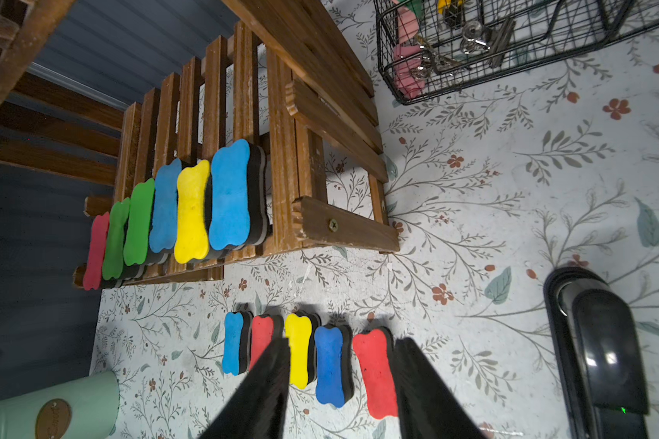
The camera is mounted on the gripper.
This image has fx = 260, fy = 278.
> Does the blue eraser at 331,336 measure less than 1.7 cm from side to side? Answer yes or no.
no
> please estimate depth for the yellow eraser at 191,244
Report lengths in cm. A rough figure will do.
19 cm
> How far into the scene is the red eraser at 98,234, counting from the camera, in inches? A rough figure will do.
11 in
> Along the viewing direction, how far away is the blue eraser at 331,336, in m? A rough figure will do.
0.28 m
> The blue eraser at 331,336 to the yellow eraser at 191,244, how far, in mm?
173 mm
